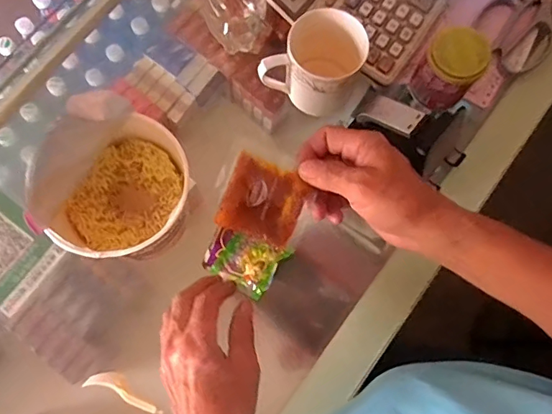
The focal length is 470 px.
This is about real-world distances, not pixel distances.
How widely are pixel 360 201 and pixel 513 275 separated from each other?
131mm

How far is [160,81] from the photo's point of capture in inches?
29.79

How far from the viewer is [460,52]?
49.6cm

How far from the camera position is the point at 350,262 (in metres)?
0.697

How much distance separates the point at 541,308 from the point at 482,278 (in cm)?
4.8

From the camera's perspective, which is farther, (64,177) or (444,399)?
(64,177)

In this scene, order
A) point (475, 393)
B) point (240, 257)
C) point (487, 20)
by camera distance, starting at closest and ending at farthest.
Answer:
point (475, 393) → point (240, 257) → point (487, 20)

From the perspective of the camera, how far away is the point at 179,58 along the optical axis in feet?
2.495

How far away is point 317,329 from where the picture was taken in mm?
710

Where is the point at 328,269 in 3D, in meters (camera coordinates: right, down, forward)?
(0.077, 0.094, 0.703)

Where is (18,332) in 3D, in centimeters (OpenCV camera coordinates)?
(-35.6, 17.4, 63.7)

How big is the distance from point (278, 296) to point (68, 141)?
0.427m

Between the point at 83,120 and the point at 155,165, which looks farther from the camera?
the point at 155,165

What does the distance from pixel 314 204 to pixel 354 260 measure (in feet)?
0.969

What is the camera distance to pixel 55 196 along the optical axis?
0.368 meters

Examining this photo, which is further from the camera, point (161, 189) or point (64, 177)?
point (161, 189)

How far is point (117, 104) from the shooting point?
1.340 feet

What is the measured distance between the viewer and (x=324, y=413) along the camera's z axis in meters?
0.499

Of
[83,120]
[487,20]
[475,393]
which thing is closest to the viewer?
[475,393]

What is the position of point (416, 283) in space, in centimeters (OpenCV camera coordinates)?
(14.8, 8.2, 50.4)

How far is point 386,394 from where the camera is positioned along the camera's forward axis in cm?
38.4

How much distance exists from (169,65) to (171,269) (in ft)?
1.085

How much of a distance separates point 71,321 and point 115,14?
599 millimetres
